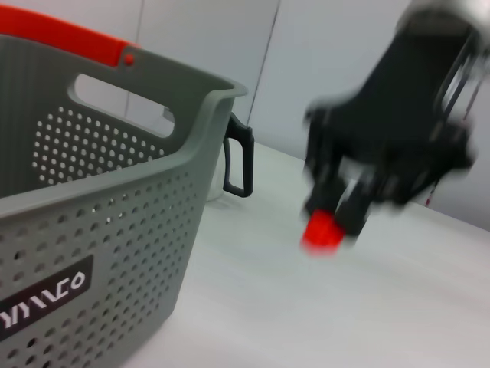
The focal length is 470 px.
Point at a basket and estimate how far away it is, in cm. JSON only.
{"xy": [97, 237], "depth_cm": 22.9}
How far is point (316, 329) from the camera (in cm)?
42.2
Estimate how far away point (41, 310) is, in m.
0.213
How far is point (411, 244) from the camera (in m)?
0.667
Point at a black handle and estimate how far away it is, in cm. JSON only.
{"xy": [239, 132], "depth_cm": 58.4}
